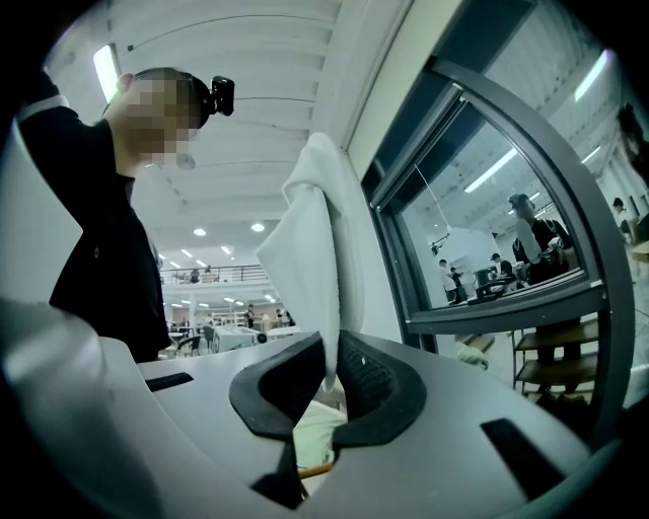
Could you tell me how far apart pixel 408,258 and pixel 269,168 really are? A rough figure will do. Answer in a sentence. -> Taking depth into account, pixel 408,258 and pixel 269,168 are 187 cm apart.
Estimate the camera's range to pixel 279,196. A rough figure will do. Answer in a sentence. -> Looking through the camera, pixel 279,196 is about 221 cm away.
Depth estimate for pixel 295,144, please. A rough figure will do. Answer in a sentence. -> The camera sees pixel 295,144 at a depth of 146 cm.
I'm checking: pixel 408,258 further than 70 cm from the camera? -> yes
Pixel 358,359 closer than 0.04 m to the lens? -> no
